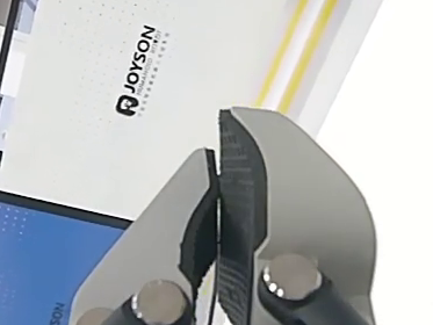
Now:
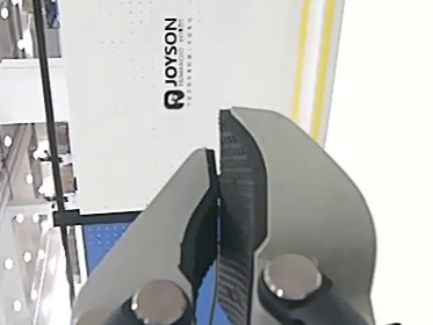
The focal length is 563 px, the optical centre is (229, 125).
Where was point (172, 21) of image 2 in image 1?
[150, 30]
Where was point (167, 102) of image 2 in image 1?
[119, 106]
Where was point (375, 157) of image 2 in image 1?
hidden
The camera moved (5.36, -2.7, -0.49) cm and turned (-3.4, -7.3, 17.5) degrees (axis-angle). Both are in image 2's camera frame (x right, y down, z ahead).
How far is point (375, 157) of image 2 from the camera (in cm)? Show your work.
In image 1: hidden, so can't triangulate
Depth ~ 54.5 cm
